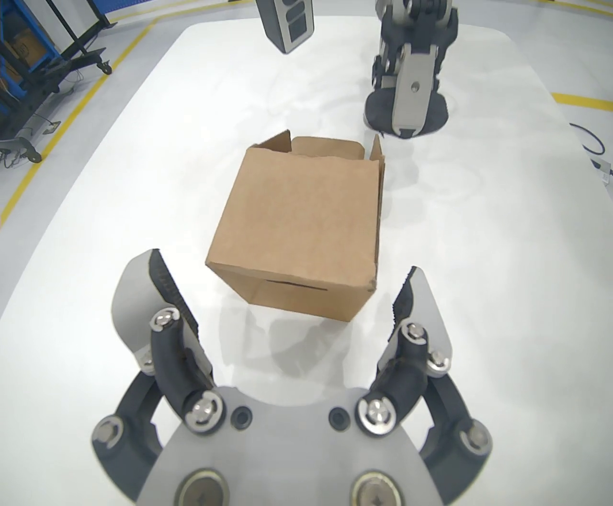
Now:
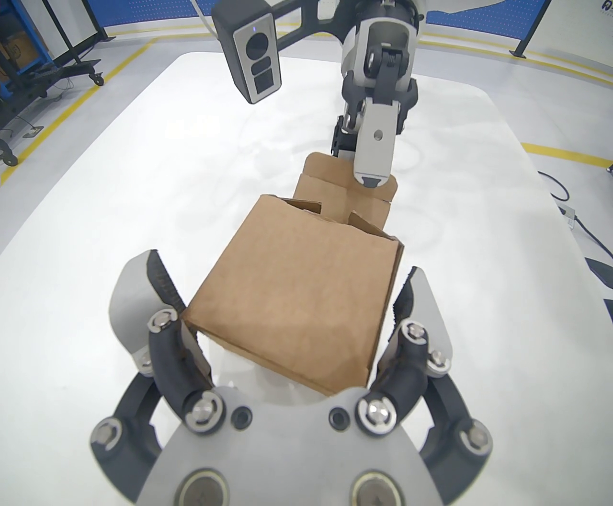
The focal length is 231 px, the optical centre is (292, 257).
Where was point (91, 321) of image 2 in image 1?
hidden
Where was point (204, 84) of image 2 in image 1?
[215, 54]
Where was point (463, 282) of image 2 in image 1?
[495, 231]
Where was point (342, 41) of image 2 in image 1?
out of view
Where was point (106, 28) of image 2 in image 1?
[107, 14]
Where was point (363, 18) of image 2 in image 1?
out of view
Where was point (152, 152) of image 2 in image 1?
[174, 127]
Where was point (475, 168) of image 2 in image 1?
[506, 115]
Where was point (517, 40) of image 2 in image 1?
out of view
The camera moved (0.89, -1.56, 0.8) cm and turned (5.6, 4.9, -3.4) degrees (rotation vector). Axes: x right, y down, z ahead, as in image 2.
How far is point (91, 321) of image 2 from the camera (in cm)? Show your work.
Same point in image 1: hidden, so can't triangulate
Estimated depth ≈ 17.1 cm
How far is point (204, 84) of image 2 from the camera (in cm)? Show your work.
Same point in image 1: (215, 54)
Lens distortion: too large to triangulate
Estimated depth ≈ 36.4 cm
